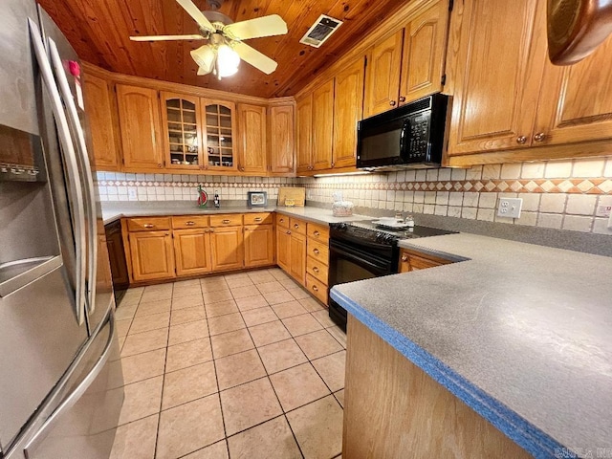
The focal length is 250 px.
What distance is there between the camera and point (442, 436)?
0.52 metres

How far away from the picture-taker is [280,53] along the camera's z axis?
230 cm

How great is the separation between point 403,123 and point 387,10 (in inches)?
34.4

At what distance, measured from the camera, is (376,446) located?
2.25 feet

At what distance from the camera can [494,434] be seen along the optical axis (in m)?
0.42

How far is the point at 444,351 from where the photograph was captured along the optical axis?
0.46 metres

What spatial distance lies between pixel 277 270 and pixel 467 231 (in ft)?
8.07

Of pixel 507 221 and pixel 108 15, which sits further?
pixel 108 15

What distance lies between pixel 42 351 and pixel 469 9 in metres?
2.31

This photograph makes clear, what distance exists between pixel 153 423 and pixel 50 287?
0.96 metres

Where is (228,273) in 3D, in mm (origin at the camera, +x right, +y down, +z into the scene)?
(-1061, 605, 3371)

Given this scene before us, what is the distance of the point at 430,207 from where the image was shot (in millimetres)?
1909

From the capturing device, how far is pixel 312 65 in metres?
2.57

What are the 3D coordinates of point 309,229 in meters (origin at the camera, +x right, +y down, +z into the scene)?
(0.04, -0.01, 2.59)

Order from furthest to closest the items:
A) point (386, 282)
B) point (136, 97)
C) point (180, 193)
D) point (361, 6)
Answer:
1. point (180, 193)
2. point (136, 97)
3. point (361, 6)
4. point (386, 282)

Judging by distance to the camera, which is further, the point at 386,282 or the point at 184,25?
the point at 184,25

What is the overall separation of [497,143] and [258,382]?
1.88 m

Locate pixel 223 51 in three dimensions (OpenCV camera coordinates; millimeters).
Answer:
(-548, -1182, 1642)

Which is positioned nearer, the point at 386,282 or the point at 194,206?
the point at 386,282

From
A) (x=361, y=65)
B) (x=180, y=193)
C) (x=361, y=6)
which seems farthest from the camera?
(x=180, y=193)

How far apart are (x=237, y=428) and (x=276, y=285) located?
1.79m

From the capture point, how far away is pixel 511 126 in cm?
119

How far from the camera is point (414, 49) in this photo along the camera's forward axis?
1.64 metres
